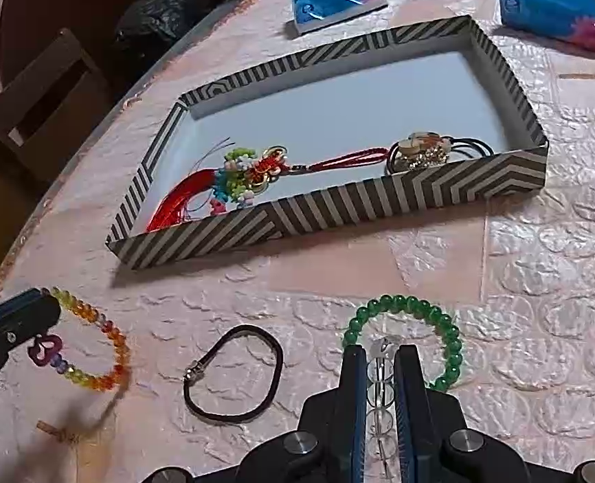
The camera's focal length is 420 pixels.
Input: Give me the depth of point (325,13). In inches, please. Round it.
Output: 21in.
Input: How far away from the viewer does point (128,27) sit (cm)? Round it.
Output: 90cm.
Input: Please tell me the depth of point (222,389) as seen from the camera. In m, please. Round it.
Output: 0.24m.
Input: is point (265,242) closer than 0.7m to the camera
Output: Yes.
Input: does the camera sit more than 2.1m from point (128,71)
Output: No.
